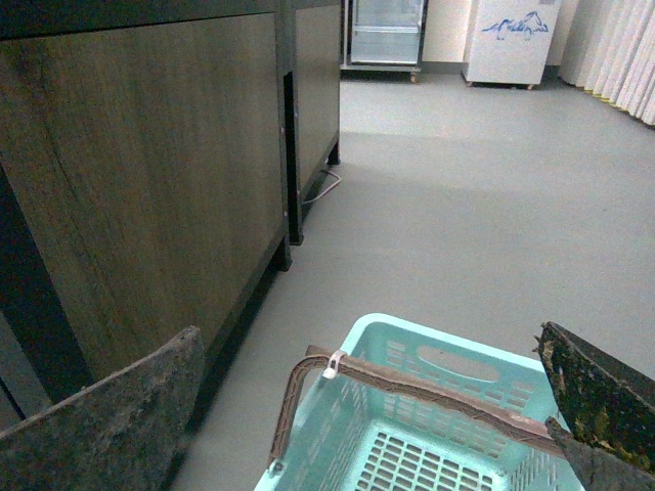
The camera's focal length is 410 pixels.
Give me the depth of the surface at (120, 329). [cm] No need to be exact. 40 centimeters.
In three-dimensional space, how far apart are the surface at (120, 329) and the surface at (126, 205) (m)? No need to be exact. 0.12 meters.
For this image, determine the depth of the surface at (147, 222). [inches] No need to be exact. 17 inches.
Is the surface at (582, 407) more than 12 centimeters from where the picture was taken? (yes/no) No.
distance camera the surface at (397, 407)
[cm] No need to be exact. 62 centimeters.
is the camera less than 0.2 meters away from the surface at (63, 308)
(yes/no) No.
